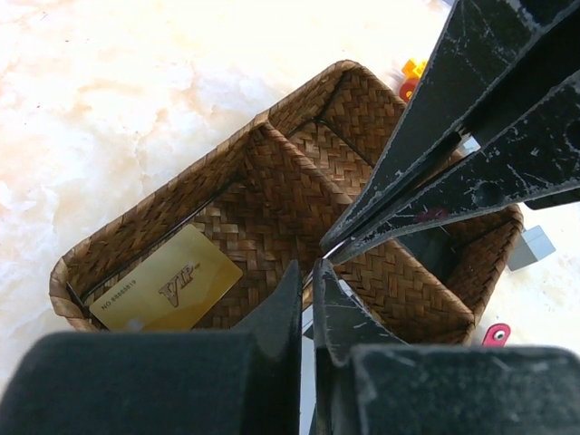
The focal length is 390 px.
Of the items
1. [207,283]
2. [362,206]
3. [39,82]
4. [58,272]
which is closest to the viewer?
[362,206]

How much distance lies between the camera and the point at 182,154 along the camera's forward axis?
0.313m

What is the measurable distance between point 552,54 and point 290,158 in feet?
0.593

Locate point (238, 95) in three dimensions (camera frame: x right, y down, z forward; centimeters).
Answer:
(-4.6, -11.0, 35.6)

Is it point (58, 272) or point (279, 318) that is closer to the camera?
point (279, 318)

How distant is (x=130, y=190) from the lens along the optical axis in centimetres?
28.8

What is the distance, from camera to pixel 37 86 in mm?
301

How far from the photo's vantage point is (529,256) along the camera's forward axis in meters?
0.347

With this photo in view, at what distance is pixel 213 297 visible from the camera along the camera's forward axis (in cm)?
27.1

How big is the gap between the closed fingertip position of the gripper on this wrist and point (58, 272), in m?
0.113

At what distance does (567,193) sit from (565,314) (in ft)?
1.073

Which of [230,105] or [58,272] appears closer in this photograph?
[58,272]

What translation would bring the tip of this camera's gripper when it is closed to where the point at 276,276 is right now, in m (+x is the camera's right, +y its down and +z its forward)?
(-0.018, 0.025, 0.144)

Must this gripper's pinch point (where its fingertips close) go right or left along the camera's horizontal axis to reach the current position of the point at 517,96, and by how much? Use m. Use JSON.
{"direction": "right", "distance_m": 0.049}

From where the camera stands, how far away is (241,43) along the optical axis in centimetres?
38.7

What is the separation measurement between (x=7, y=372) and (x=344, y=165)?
28.1 centimetres

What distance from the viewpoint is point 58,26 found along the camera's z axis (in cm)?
33.0

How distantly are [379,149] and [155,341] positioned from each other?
0.337 metres

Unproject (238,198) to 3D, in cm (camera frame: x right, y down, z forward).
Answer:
(-4.0, -1.5, 31.0)

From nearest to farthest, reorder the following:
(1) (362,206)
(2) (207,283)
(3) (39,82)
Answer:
1. (1) (362,206)
2. (2) (207,283)
3. (3) (39,82)

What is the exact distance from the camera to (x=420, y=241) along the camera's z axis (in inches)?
13.49

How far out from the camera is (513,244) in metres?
0.273

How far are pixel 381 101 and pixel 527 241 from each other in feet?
0.617

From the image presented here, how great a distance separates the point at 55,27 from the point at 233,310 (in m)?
0.273

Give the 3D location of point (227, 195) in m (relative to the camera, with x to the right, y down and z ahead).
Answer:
(-0.048, -0.017, 0.308)

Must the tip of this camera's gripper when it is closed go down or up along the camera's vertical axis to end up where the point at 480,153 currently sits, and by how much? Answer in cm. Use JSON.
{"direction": "up", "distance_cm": 3.6}
